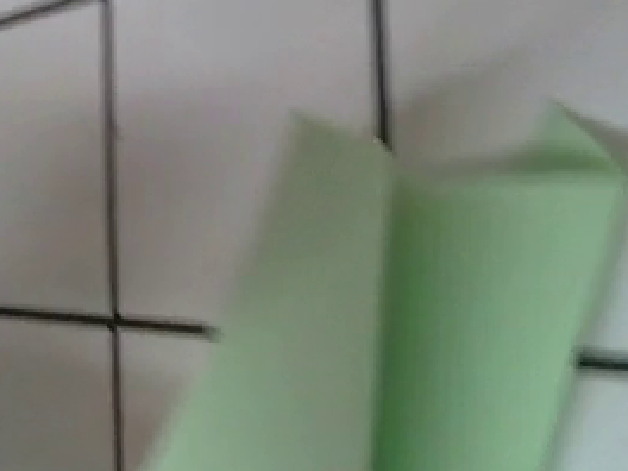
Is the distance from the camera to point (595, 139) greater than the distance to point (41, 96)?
no
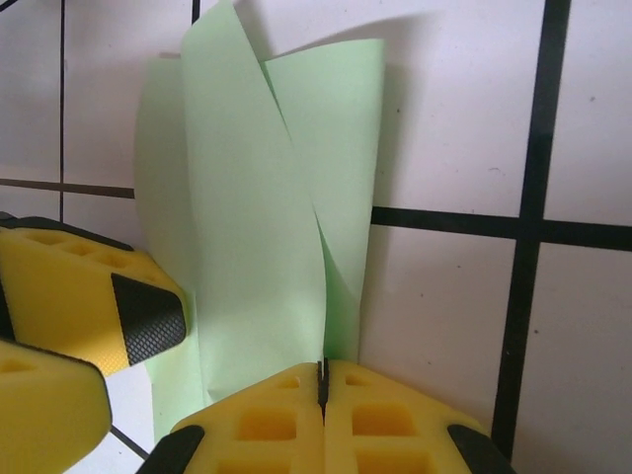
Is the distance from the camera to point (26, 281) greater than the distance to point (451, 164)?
yes
